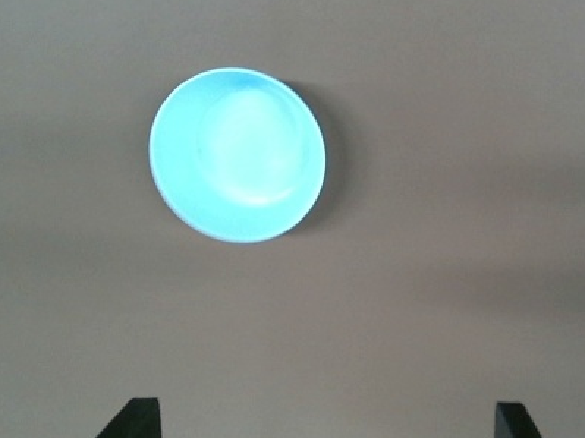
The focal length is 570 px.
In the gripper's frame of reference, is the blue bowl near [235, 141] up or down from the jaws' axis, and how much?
up 3.1 inches
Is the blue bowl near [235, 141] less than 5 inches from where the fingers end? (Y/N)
N
